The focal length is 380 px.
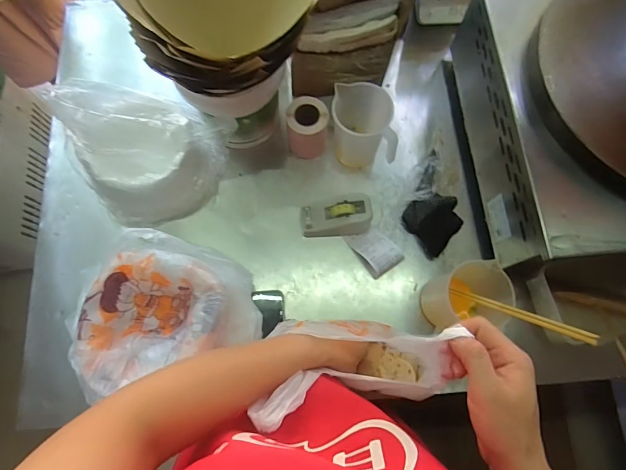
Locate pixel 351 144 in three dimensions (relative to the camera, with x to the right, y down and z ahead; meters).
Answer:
(0.067, -0.160, 0.670)

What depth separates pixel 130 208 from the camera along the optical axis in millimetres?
635

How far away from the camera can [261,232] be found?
25.54 inches

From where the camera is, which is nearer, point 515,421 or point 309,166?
point 515,421

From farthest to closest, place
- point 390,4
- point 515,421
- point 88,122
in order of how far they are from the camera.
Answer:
1. point 390,4
2. point 88,122
3. point 515,421

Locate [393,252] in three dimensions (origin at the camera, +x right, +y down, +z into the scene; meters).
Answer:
(0.130, 0.028, 0.614)

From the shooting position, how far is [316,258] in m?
0.641

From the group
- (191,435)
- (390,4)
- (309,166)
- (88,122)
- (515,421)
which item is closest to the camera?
(515,421)

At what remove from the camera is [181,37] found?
514 mm

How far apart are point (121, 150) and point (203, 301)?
0.233 m

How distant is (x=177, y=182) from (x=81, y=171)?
0.445ft

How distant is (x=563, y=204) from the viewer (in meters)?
0.470

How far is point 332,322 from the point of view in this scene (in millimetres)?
448

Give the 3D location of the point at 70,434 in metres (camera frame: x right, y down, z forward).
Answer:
(-0.166, 0.137, 0.261)

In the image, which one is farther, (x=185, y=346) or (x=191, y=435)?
(x=185, y=346)

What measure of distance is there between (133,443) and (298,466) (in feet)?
0.425

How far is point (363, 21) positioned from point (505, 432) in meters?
0.556

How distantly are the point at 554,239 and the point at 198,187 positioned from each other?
514 mm

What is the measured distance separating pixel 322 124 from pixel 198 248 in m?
0.275

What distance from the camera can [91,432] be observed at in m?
0.265

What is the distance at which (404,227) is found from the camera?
648mm

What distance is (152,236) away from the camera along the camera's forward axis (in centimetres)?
52.7

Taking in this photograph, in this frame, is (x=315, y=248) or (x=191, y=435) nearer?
(x=191, y=435)
